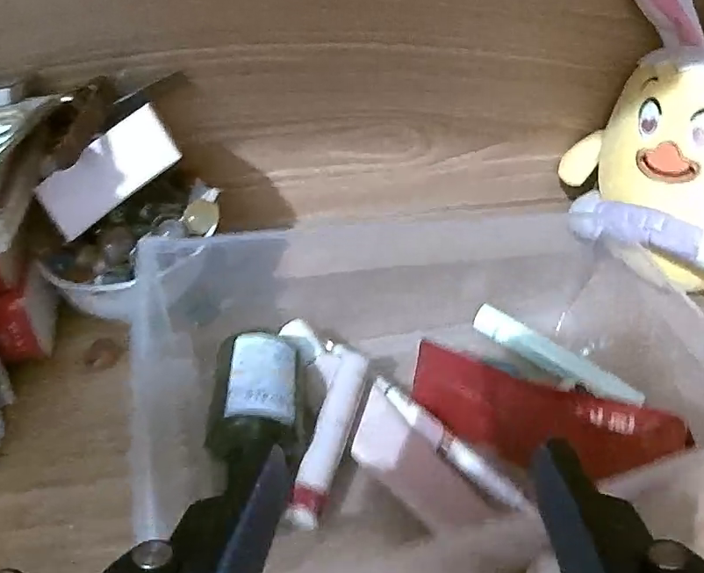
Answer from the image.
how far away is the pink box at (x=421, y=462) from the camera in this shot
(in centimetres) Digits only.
23.1
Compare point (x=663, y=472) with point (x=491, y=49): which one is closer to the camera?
point (x=663, y=472)
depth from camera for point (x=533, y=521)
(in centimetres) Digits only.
14.7
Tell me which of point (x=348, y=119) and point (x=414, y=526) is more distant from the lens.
point (x=348, y=119)
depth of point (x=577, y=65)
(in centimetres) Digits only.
36.7
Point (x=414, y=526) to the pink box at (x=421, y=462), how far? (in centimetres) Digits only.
3.0
